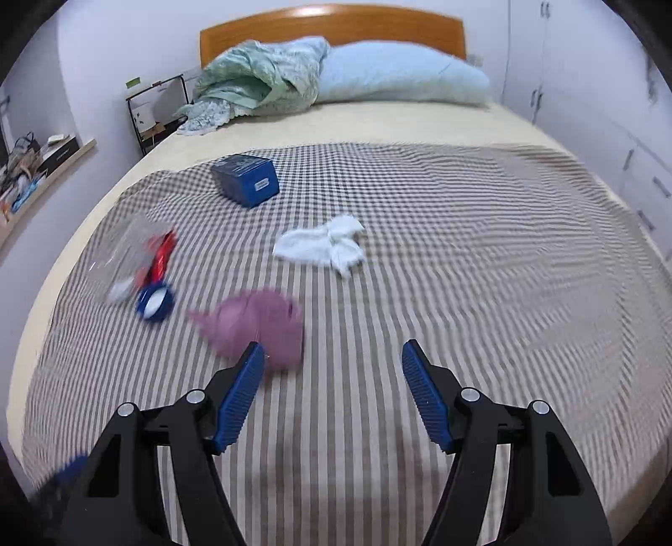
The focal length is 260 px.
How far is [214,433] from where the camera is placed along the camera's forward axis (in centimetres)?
6.3

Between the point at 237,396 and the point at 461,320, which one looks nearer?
the point at 237,396

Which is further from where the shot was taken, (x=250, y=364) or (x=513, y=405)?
(x=513, y=405)

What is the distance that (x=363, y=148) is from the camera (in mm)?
495

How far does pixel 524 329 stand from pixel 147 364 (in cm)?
39.0

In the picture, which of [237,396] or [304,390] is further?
[304,390]

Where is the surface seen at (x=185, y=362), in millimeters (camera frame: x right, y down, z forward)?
(-142, 79, 207)

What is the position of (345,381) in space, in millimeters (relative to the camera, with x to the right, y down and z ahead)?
(8, 80, 193)

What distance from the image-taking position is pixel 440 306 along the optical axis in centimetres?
23.5

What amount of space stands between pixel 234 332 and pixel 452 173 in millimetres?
443

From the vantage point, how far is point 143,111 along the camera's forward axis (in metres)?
0.936

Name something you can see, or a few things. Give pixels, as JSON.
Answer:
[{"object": "wooden headboard", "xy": [332, 25]}]

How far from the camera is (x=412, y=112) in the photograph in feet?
2.361

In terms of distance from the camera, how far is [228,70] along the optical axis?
58.9 cm

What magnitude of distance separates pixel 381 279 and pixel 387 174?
0.238 meters

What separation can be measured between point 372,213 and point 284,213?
12.2cm

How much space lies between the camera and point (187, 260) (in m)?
0.296

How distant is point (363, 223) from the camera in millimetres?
320
